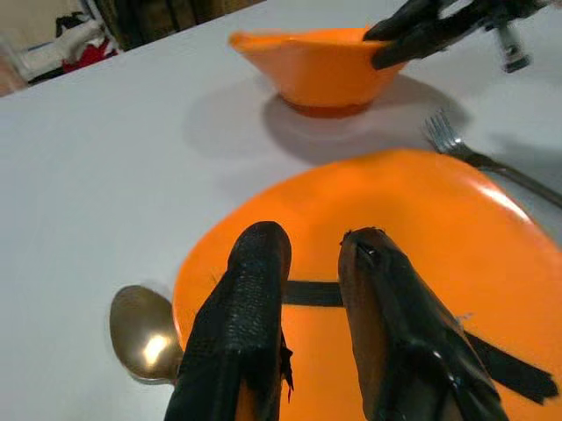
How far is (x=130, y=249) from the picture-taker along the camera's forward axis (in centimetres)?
27.2

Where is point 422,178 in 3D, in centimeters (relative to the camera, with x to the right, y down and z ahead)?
(10.4, -2.4, 28.1)

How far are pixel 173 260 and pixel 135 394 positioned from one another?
9.0cm

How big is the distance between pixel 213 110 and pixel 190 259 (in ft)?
0.696

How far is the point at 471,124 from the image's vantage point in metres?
0.332

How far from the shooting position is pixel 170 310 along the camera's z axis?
0.223 m

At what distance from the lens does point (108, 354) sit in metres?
0.213

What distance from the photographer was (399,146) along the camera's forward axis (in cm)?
32.5

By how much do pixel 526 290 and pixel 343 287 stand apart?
0.568 ft

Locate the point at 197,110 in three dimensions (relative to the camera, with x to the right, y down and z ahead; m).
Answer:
(-0.104, -0.112, 0.406)

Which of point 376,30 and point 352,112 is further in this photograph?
point 352,112

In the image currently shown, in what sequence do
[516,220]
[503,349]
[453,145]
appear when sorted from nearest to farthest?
1. [503,349]
2. [516,220]
3. [453,145]

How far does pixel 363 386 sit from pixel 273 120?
1.080 ft

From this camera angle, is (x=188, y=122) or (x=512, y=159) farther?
(x=188, y=122)

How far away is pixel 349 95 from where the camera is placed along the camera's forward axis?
12.89 inches

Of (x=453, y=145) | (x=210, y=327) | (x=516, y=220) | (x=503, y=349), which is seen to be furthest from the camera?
(x=453, y=145)

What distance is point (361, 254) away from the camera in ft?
0.261

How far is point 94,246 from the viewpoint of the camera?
0.279 metres

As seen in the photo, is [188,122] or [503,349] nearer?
[503,349]

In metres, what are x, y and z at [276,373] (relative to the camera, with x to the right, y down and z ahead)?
(-0.002, 0.028, 0.062)

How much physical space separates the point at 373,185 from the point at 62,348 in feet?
0.787

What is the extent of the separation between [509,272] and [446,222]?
51 millimetres

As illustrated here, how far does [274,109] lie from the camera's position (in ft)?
1.279
